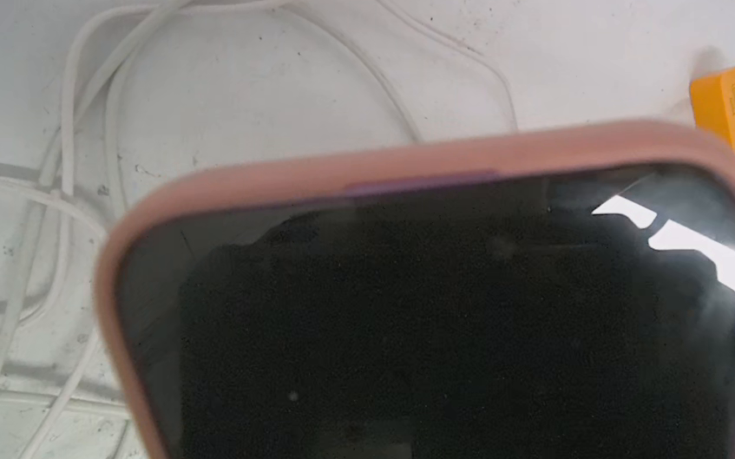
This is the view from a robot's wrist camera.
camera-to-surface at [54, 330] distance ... 10.0in
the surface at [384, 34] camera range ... 13.0in
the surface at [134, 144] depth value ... 10.6in
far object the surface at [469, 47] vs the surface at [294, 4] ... The surface at [469, 47]
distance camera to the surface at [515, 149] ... 2.3in
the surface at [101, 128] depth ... 10.3in
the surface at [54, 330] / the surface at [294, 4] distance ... 6.9in
